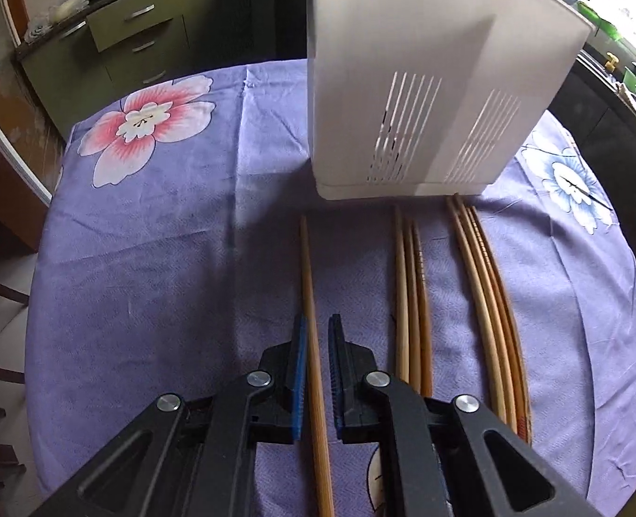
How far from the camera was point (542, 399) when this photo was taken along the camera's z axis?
130mm

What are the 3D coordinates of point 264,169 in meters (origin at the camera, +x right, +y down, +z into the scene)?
(-0.038, -0.064, 0.196)

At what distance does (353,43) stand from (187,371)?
0.173m

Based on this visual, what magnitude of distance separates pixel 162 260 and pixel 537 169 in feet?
1.108

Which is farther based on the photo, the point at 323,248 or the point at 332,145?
the point at 323,248

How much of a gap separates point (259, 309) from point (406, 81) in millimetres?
135

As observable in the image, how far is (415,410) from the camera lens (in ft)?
0.220

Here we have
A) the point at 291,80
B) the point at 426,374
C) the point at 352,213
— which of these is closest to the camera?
the point at 426,374

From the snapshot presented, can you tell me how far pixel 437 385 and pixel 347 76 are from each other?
0.159m

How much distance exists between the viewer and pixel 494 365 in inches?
5.44

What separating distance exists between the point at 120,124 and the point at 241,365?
27.6 cm

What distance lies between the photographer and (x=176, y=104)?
9.40 inches

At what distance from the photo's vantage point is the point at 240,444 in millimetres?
56

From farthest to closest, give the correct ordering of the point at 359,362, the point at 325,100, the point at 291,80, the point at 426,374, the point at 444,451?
the point at 291,80 → the point at 426,374 → the point at 325,100 → the point at 359,362 → the point at 444,451

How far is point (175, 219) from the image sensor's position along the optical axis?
0.177 metres

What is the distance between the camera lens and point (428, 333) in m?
0.147

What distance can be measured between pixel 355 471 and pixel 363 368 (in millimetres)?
77

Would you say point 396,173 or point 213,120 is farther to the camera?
point 213,120

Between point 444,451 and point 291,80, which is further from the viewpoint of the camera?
point 291,80

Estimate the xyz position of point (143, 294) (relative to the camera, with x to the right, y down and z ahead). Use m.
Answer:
(-0.108, 0.023, 0.153)

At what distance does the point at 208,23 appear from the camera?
1.099 metres

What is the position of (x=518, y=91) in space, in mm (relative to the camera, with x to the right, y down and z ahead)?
(104, -85, 103)

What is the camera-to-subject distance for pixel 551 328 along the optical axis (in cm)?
15.2
